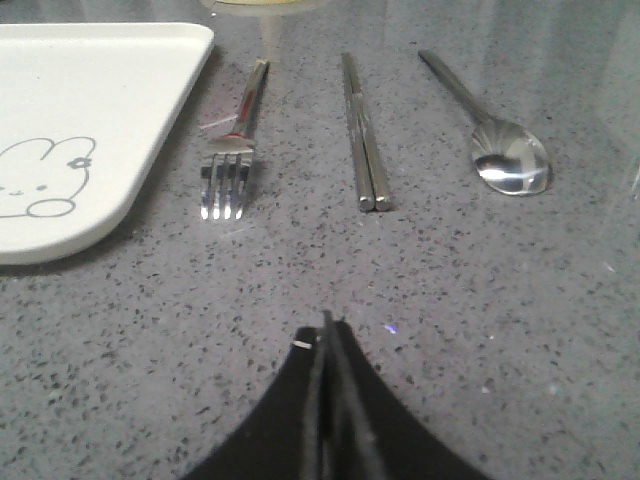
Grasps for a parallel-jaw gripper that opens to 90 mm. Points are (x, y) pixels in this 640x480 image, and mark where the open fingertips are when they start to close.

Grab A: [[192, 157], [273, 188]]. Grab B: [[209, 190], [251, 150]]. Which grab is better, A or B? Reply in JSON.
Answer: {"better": "A", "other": "slips"}

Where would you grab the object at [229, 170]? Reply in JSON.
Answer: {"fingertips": [[181, 172], [278, 171]]}

